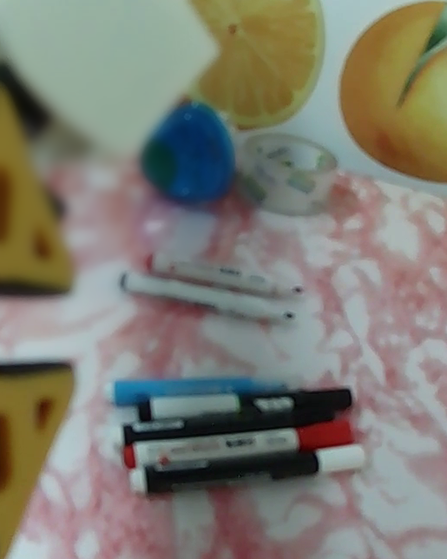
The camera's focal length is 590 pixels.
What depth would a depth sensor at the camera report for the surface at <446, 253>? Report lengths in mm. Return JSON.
{"estimate_mm": 581}
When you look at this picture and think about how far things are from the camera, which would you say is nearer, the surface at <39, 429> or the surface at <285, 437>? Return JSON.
{"estimate": "surface at <39, 429>"}
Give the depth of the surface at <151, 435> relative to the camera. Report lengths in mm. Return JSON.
{"estimate_mm": 333}
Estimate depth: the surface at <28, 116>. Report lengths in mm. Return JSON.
{"estimate_mm": 100}
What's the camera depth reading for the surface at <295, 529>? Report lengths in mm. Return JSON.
{"estimate_mm": 308}
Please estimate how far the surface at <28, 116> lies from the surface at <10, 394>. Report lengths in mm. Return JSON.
{"estimate_mm": 53}
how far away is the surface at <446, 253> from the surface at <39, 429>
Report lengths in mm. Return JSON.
{"estimate_mm": 567}
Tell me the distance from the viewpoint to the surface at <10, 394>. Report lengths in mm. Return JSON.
{"estimate_mm": 73}
